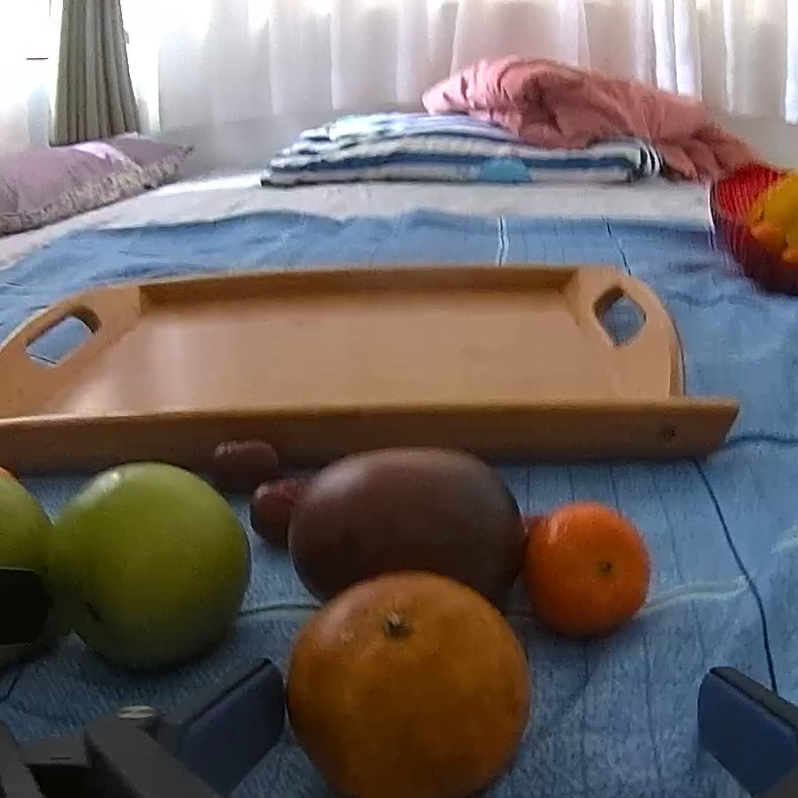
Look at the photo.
To set a block down between the large orange at <405, 692> and the small orange at <584, 565> in the image, which side of the small orange at <584, 565> should it go on, left or right?
Answer: Left.
Someone faces the lens and wants the small orange at <584, 565>. Starting from the large orange at <405, 692>, which way should they reach, their right or left?
Answer: Left.
